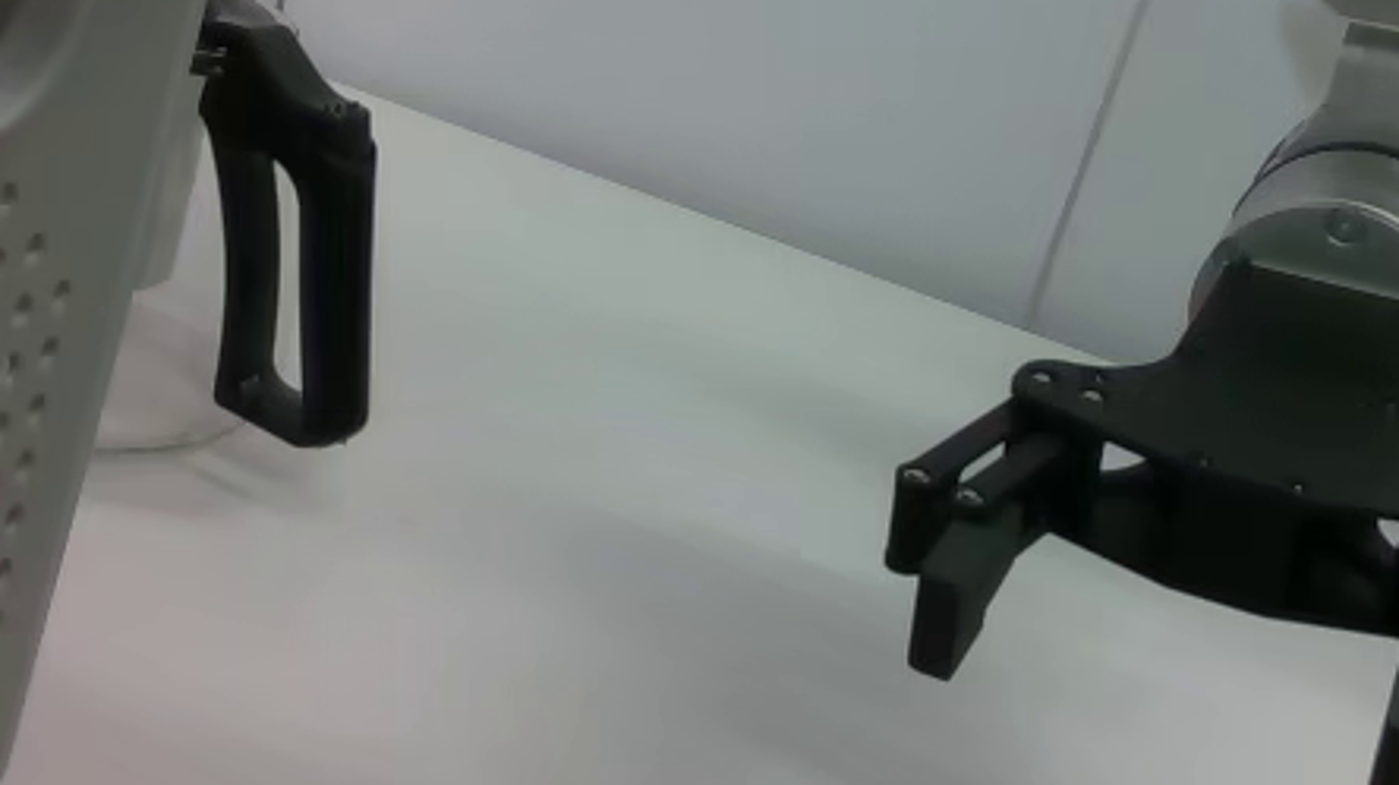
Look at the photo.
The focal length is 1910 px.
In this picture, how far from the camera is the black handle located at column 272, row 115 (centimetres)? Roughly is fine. Roughly 49 cm from the viewpoint.
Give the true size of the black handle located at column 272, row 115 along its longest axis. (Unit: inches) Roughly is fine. I'd put the black handle located at column 272, row 115 at 4 in.
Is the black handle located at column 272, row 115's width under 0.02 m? no
